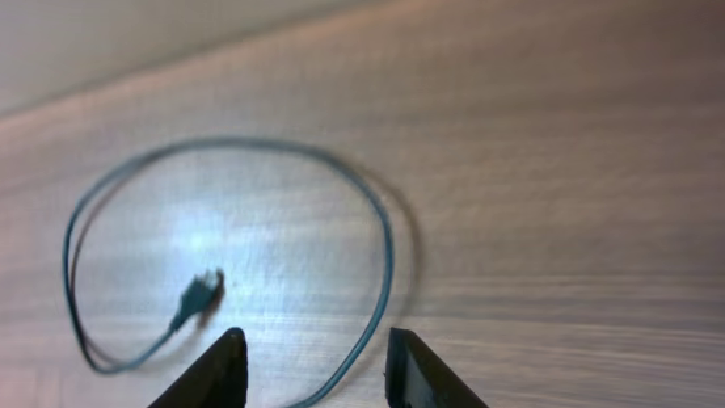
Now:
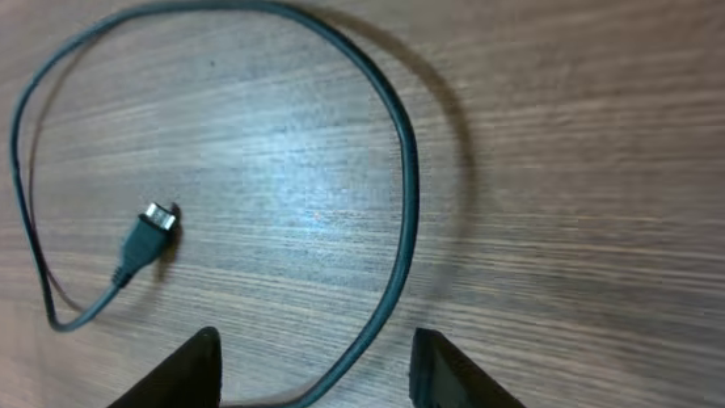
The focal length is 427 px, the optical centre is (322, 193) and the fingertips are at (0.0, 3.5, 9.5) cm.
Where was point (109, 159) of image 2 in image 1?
[161, 240]
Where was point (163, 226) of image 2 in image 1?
[210, 285]
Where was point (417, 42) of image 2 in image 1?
[393, 173]
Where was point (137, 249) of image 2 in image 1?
[188, 303]
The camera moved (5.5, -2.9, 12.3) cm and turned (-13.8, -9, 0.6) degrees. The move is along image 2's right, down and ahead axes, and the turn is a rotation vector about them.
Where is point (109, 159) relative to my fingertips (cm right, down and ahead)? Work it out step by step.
In image 1: (161, 240)
Lens distortion: small
Without the rotation = (161, 240) rotated by (13.8, 9, -0.6) degrees = (234, 138)
Disparity in x = 234 - 109 = 125 px
Pixels from centre = 234 - 322 = -88 px
Depth = (focal length * move right - pixels from centre * move ahead) / disparity = (427 * 5.5 - (-88) * 12.3) / 125 = (2348.5 - (-1082.4)) / 125 = 3430.9 / 125 = 27.4 cm
Right of the camera = (x - centre x) * depth / focal length = (109 - 322) * 27.4 / 427 = -13.7 cm
Down from the camera = (y - centre y) * depth / focal length = (159 - 193) * 27.4 / 427 = -2.2 cm
From the fingertips = (right, down, depth) - fingertips = (-13.7, -2.2, 27.4) - (0.0, 3.5, 9.5) = (-13.7, -5.7, 17.9) cm
Between the fingers? no
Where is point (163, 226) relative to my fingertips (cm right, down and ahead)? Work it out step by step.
In image 1: (210, 285)
Lens distortion: small
Without the rotation = (210, 285) rotated by (13.8, 9, -0.6) degrees = (282, 180)
Disparity in x = 282 - 163 = 119 px
Pixels from centre = 282 - 322 = -40 px
Depth = (focal length * move right - pixels from centre * move ahead) / disparity = (427 * 5.5 - (-40) * 12.3) / 119 = (2348.5 - (-492)) / 119 = 2840.5 / 119 = 23.9 cm
Right of the camera = (x - centre x) * depth / focal length = (163 - 322) * 23.9 / 427 = -8.9 cm
Down from the camera = (y - centre y) * depth / focal length = (226 - 193) * 23.9 / 427 = 1.8 cm
From the fingertips = (right, down, depth) - fingertips = (-8.9, 1.8, 23.9) - (0.0, 3.5, 9.5) = (-8.9, -1.7, 14.4) cm
Between the fingers? no
